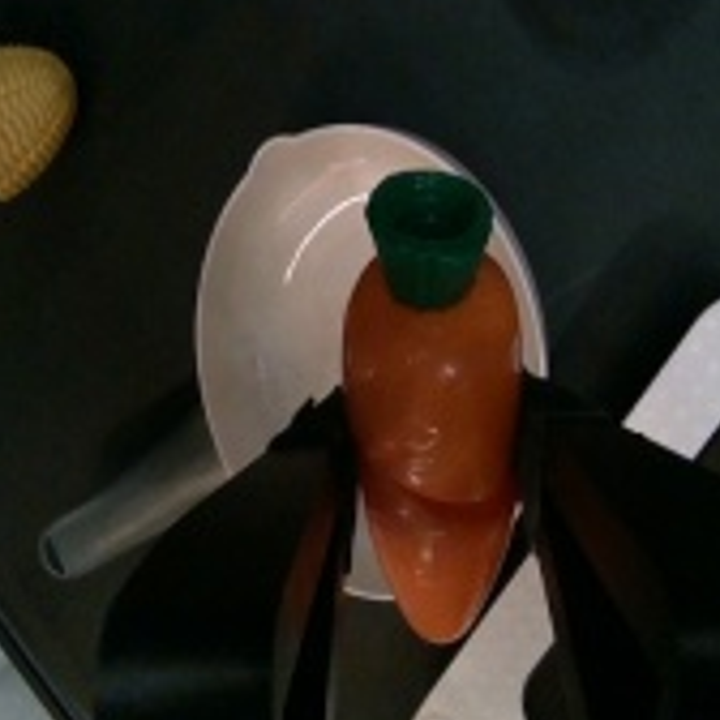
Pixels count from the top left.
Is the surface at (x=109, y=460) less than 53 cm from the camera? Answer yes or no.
yes
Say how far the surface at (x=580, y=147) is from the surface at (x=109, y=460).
21.3 cm
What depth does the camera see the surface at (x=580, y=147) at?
21.5 cm
